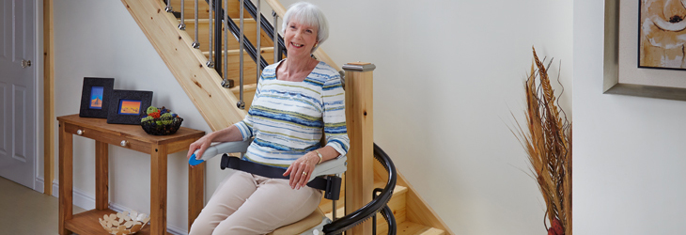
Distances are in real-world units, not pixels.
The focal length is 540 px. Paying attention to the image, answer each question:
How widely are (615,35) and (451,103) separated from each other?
1312 millimetres

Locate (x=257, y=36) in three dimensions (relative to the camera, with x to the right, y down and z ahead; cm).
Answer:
(-38, -37, 241)

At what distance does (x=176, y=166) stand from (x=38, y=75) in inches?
60.4

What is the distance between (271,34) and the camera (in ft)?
8.16

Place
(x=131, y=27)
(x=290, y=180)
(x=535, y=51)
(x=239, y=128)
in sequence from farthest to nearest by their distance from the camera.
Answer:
(x=131, y=27) → (x=535, y=51) → (x=239, y=128) → (x=290, y=180)

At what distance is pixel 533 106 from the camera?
7.62 feet

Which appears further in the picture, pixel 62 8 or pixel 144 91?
pixel 62 8

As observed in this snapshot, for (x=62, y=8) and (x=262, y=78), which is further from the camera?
(x=62, y=8)

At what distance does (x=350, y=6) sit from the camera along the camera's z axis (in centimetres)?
320

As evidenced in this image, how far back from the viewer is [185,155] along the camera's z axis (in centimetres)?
276

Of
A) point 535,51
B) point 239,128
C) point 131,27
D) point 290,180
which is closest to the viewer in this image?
point 290,180

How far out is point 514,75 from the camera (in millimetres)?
2584

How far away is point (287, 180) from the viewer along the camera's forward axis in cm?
188

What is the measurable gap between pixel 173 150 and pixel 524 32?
176 centimetres

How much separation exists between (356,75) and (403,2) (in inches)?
43.8

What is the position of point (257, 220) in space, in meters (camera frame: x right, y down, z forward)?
(-0.28, 0.34, 1.78)

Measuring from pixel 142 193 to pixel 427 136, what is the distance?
5.33 ft

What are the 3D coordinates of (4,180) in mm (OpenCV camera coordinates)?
(-2506, 469, 3965)

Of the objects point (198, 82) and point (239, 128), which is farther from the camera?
point (198, 82)

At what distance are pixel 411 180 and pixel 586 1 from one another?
1657 millimetres

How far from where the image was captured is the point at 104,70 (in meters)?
3.18

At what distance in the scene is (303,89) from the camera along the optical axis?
6.15 ft

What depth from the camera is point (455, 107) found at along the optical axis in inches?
111
